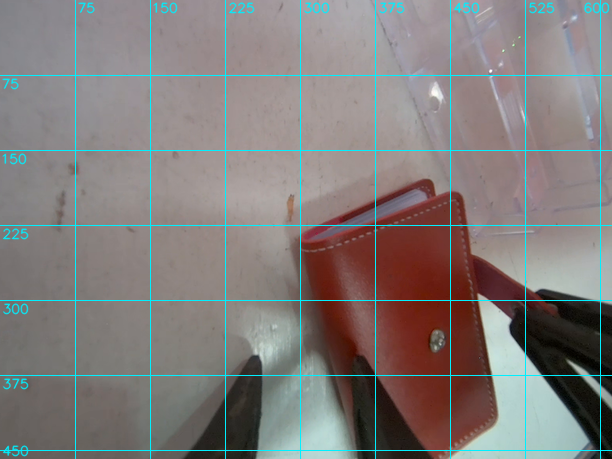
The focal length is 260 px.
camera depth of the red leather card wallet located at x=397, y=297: 10 cm.
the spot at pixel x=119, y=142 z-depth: 8 cm.
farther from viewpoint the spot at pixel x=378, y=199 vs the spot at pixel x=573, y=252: The spot at pixel x=573, y=252.
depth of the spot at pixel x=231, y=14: 9 cm.
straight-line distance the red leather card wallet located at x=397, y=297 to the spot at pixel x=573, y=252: 25 cm.
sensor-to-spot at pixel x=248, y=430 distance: 8 cm.
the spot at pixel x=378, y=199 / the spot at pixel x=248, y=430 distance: 9 cm.
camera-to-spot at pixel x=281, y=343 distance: 10 cm.
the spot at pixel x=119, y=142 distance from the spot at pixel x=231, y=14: 6 cm.
